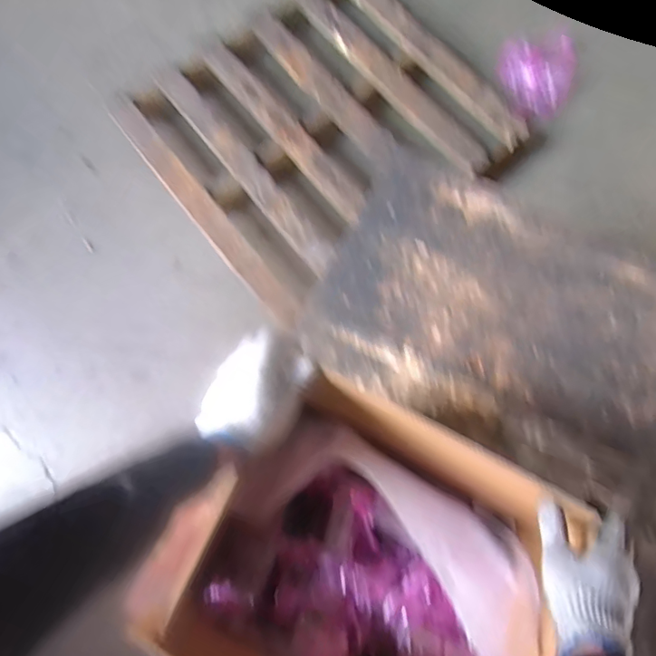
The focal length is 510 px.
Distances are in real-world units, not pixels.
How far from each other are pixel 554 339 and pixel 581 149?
0.98 metres

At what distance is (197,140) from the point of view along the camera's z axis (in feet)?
4.97

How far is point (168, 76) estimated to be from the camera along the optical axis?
158.5 centimetres

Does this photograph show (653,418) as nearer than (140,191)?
Yes

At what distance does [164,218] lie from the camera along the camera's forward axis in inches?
57.27

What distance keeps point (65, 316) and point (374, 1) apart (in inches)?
52.12

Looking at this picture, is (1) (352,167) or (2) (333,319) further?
(1) (352,167)

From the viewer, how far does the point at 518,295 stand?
90.5cm

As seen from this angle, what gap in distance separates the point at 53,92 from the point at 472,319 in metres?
1.46

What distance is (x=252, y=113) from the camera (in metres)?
1.52

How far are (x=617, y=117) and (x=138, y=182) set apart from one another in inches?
56.07

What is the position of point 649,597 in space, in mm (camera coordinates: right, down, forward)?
(466, 391, 742)

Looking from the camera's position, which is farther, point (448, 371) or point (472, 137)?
point (472, 137)

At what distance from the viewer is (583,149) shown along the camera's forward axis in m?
1.57

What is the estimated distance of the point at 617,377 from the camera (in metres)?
0.85

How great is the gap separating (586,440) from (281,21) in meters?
1.55

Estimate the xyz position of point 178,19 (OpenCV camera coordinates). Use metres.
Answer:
(-0.499, -1.027, 1.704)

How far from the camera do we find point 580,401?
0.84m

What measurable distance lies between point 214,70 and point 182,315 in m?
0.75

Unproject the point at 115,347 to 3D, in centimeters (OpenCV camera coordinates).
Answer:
(-60.1, 5.5, 144.7)

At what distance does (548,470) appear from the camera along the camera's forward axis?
81.4 cm
